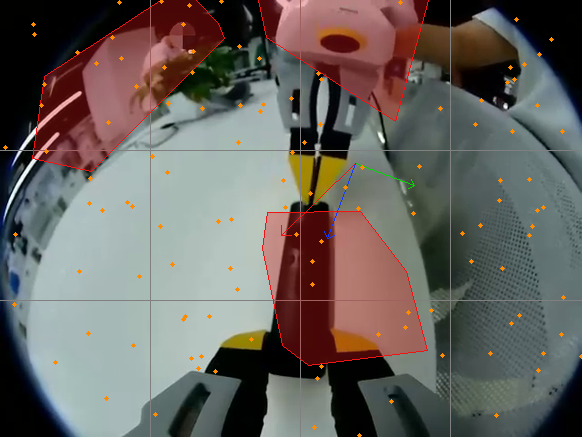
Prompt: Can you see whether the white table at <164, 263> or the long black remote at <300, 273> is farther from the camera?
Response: the white table

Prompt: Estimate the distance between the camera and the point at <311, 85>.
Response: 0.114 m

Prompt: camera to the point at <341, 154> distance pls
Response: 0.146 m

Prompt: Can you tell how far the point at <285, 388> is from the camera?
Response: 0.098 m

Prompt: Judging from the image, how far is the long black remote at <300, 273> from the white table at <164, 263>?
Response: 0.144 m

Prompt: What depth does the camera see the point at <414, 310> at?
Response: 0.125 m

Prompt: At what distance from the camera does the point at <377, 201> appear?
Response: 0.199 m

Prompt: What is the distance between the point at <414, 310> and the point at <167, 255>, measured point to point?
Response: 0.237 m

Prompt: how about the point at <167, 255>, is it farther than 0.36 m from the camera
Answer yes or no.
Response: no

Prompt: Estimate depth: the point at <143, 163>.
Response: 0.342 m

